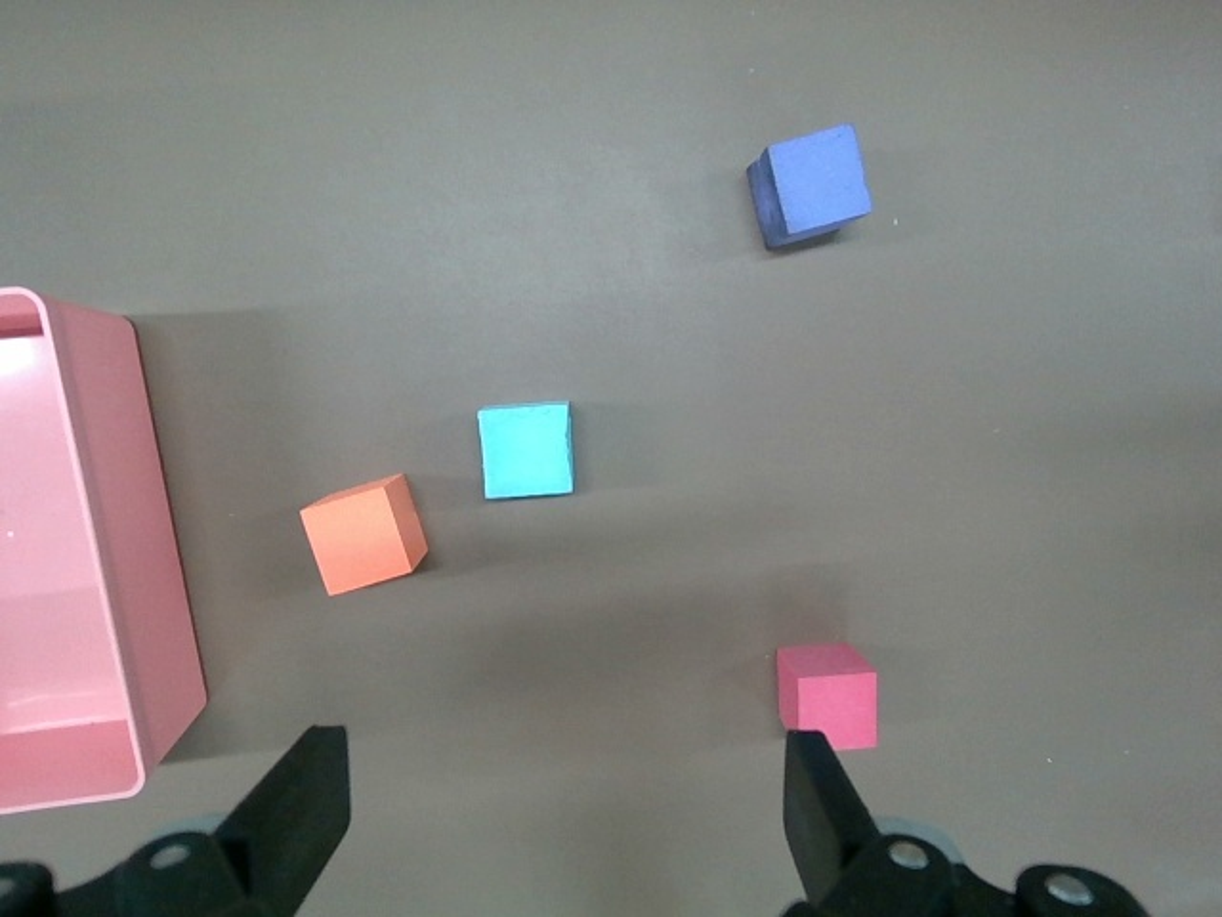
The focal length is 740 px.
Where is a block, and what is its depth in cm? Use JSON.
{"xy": [363, 530], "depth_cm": 49.3}
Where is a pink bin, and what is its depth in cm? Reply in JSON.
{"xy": [142, 698], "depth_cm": 47.4}
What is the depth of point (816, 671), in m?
0.540
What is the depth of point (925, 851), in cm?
10.5
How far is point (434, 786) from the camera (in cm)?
58.7
